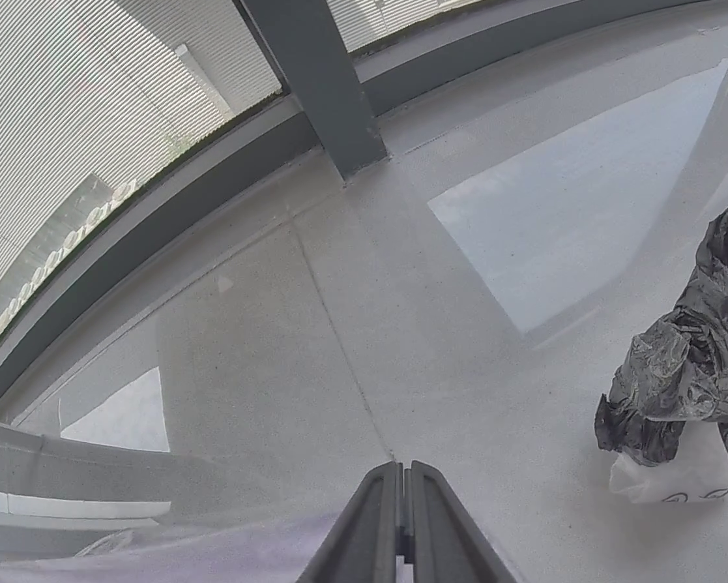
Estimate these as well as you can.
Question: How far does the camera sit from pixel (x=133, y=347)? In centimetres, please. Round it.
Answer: 41 centimetres.

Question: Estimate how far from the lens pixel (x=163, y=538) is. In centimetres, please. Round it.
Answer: 27 centimetres.

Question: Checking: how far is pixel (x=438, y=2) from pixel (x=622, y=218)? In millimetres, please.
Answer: 393 millimetres.

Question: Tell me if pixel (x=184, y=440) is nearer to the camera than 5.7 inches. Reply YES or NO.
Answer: NO.

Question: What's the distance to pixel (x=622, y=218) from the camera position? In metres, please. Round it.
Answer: 0.26 metres.

